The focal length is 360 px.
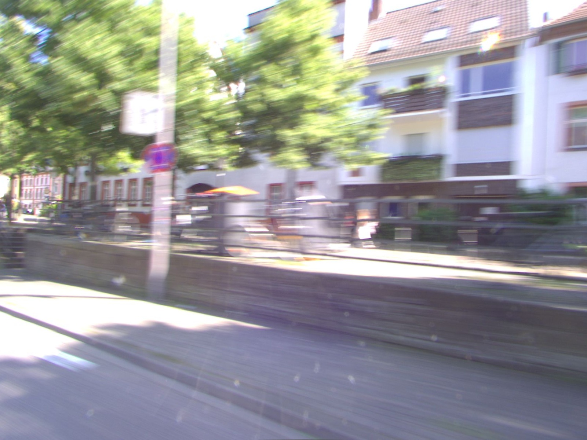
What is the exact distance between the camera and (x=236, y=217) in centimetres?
694

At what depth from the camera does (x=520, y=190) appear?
15.6 m

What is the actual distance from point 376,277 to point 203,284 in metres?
3.16

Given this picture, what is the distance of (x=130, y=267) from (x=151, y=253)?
88cm

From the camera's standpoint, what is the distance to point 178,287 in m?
6.88

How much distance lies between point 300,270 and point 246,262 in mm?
1101

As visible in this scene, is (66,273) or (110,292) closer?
(110,292)

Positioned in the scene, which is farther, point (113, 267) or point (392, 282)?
point (113, 267)

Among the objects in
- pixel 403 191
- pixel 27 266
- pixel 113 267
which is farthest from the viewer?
pixel 403 191

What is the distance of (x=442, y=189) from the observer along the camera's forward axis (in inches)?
687

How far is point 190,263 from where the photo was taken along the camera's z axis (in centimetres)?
670

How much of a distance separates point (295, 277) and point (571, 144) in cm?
1592

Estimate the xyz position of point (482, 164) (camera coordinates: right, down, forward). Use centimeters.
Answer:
(869, -246, 1647)

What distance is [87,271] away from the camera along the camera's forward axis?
29.5 feet

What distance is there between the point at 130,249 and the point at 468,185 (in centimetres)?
1494

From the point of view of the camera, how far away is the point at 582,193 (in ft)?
49.0

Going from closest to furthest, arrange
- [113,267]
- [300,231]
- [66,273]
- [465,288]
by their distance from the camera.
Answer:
[465,288], [300,231], [113,267], [66,273]

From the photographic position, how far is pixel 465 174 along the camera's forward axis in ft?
55.2

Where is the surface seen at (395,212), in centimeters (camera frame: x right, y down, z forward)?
(547, -40, 1916)

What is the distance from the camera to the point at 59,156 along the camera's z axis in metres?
16.3

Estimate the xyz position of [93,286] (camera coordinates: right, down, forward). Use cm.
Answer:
(-454, 144, 823)

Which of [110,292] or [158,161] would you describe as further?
[110,292]

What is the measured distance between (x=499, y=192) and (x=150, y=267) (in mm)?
15114
